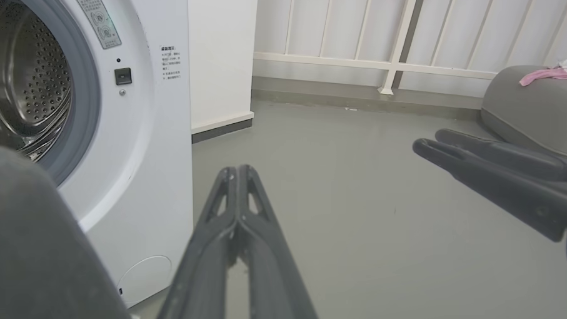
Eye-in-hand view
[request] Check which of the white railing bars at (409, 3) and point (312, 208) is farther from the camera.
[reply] The white railing bars at (409, 3), it's more distant.
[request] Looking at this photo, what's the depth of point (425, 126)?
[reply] 1.62 metres from the camera.
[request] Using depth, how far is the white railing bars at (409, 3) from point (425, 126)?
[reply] Just about 0.60 metres.
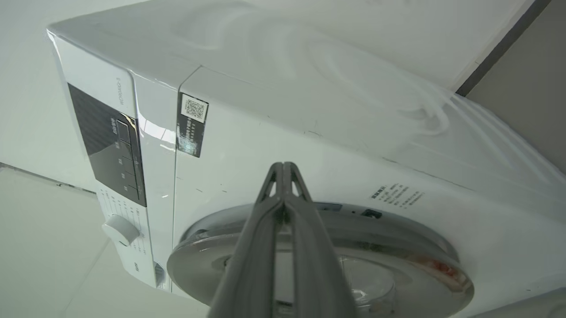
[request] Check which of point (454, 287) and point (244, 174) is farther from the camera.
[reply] Point (454, 287), it's more distant.
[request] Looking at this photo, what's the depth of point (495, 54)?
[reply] 0.64 metres from the camera.
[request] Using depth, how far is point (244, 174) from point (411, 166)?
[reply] Just about 0.18 metres.
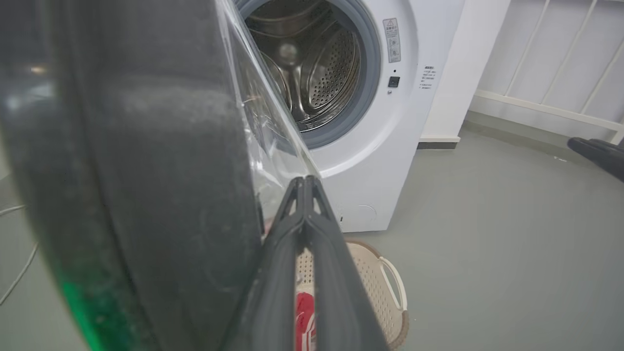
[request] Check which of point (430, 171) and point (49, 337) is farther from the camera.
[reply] Point (430, 171), it's more distant.
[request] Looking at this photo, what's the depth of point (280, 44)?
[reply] 0.79 metres from the camera.
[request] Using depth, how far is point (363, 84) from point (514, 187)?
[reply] Just about 1.01 metres.
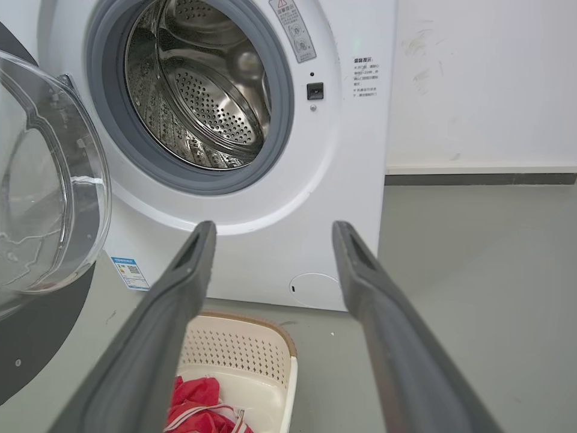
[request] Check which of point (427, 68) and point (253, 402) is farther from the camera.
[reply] Point (427, 68), it's more distant.
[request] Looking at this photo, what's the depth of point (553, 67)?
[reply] 0.82 metres from the camera.
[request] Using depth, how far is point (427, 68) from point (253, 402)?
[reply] Just about 0.96 metres.
